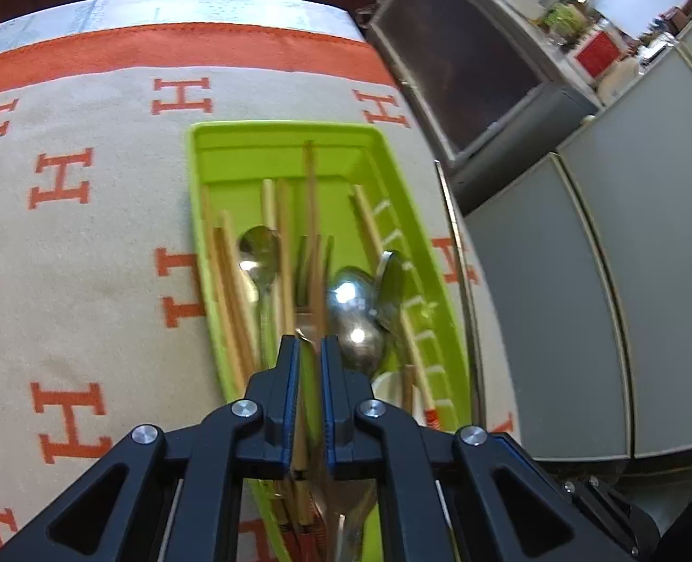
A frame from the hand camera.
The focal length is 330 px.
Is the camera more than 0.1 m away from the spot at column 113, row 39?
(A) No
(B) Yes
(B)
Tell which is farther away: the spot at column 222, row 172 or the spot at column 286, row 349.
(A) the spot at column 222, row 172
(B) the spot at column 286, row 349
(A)
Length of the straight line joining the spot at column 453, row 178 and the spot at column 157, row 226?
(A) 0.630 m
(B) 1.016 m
(A)
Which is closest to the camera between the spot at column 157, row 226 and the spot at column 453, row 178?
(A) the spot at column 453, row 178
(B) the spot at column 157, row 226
(B)
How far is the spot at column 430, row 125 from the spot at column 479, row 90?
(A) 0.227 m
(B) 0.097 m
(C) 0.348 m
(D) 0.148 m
(D)
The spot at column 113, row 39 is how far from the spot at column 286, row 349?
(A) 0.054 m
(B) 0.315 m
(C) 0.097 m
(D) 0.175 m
(B)
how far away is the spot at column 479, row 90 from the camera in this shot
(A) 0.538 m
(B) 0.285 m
(A)
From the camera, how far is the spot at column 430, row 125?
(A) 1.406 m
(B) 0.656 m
(B)
